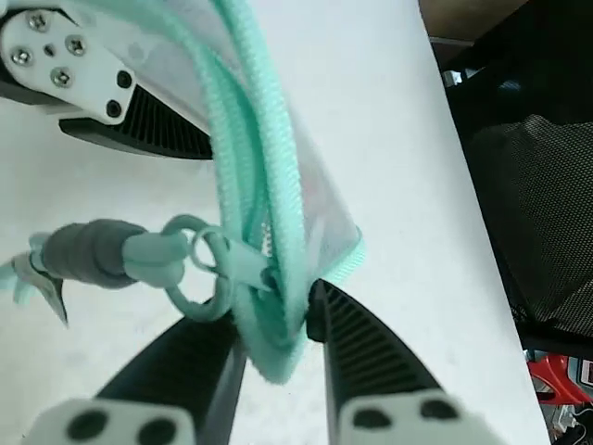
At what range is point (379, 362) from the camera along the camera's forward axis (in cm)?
9.3

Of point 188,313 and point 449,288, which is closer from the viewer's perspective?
point 188,313

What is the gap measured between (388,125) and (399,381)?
13.84 inches

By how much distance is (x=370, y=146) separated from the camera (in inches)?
15.42

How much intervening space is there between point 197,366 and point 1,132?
0.26 meters

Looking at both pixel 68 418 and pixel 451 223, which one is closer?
pixel 68 418

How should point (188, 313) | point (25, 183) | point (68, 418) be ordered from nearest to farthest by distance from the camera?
point (68, 418)
point (188, 313)
point (25, 183)

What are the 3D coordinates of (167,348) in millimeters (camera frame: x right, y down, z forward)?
(-32, 29, 96)

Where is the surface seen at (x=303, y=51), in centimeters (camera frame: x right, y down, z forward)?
(-0.3, -15.1, 37.0)

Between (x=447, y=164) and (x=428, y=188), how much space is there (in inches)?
1.73

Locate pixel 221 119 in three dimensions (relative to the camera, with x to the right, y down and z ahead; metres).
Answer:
(-0.022, -0.027, 0.110)

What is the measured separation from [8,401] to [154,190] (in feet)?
0.52

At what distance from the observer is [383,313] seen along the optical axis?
1.222 feet

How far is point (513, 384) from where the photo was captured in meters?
0.45

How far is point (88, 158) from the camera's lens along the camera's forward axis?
29.0 cm

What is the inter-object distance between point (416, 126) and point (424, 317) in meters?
0.19

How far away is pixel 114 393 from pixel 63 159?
0.25 m

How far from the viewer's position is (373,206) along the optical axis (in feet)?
1.26

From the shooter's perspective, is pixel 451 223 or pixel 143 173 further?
pixel 451 223

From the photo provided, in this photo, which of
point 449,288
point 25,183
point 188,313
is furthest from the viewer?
point 449,288

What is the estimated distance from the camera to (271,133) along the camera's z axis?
0.11 metres

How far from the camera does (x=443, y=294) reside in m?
0.41

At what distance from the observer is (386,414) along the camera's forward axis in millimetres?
75
